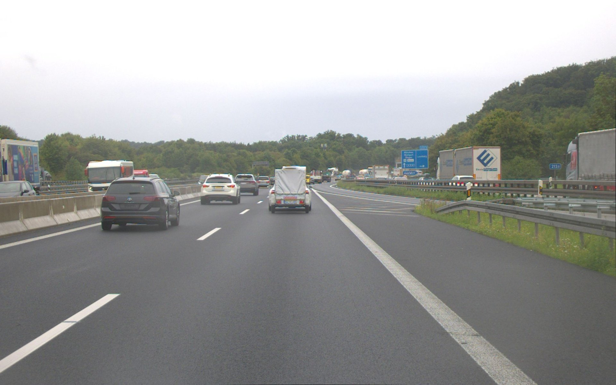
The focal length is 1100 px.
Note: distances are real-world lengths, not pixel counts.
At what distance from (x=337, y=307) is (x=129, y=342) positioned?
3.33 m

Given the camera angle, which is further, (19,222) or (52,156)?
(52,156)

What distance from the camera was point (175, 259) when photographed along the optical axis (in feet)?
64.8

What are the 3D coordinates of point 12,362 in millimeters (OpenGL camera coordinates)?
(-2363, -1389, -8842)

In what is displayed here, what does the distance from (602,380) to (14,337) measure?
5333 millimetres

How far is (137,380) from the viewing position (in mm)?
8233

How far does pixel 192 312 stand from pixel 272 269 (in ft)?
17.8

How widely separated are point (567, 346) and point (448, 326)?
1461 millimetres

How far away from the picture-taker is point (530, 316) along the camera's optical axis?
38.9ft

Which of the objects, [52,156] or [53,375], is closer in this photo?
[53,375]

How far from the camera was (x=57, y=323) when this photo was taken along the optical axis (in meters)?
11.5

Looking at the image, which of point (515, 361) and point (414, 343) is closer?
point (515, 361)

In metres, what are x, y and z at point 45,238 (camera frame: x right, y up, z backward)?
(-6.20, -1.18, -26.19)

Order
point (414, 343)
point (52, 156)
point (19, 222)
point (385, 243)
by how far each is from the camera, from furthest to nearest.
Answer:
point (52, 156), point (19, 222), point (385, 243), point (414, 343)

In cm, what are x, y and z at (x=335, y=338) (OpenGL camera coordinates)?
(28, -141, -1038)

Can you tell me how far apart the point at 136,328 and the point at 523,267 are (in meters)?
9.35

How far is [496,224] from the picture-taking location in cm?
3196

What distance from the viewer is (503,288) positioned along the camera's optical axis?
584 inches

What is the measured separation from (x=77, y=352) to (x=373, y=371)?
277 centimetres

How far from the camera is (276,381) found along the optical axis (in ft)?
26.6

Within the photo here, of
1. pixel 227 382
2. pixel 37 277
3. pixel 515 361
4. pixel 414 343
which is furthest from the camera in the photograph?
pixel 37 277

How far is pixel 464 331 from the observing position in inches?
428

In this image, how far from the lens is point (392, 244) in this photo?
954 inches
